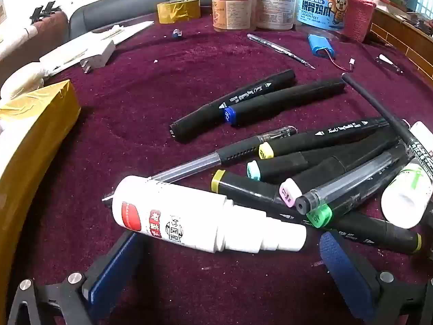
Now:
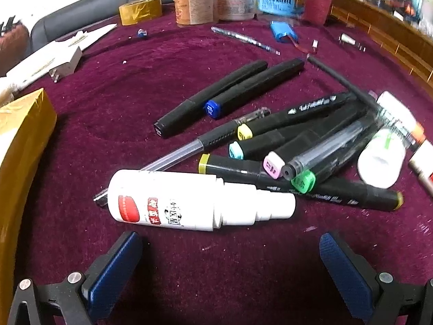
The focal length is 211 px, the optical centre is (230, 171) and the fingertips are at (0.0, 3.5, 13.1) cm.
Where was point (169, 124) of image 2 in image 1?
[187, 131]
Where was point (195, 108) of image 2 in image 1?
[216, 116]
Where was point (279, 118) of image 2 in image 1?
[305, 139]
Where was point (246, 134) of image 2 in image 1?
[267, 153]
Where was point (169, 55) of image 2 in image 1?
[201, 59]
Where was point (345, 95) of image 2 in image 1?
[378, 120]
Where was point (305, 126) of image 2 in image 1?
[331, 151]
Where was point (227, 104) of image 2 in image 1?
[252, 116]
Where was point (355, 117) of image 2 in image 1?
[385, 147]
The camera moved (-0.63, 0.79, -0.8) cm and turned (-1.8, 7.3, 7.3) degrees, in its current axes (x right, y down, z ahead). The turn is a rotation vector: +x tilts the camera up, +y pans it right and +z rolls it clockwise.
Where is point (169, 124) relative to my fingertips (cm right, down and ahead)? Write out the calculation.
In image 1: (187, 131)
Lens distortion: too large to triangulate
Estimated depth ≈ 15.2 cm
Right of the camera ≈ -4.6 cm
Down from the camera ≈ -3.6 cm
From the fingertips = (right, down, depth) − fingertips = (-4.6, -3.6, 15.2) − (0.0, 3.5, 13.1) = (-4.6, -7.1, 2.1) cm
Would closing now pinch that exact spot? no
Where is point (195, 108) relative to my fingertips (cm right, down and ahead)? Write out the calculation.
In image 1: (216, 116)
Lens distortion: too large to triangulate
Estimated depth ≈ 16.3 cm
Right of the camera ≈ -2.8 cm
Down from the camera ≈ -5.1 cm
From the fingertips = (right, down, depth) − fingertips = (-2.8, -5.1, 16.3) − (0.0, 3.5, 13.1) = (-2.8, -8.6, 3.2) cm
Would closing now pinch that exact spot? no
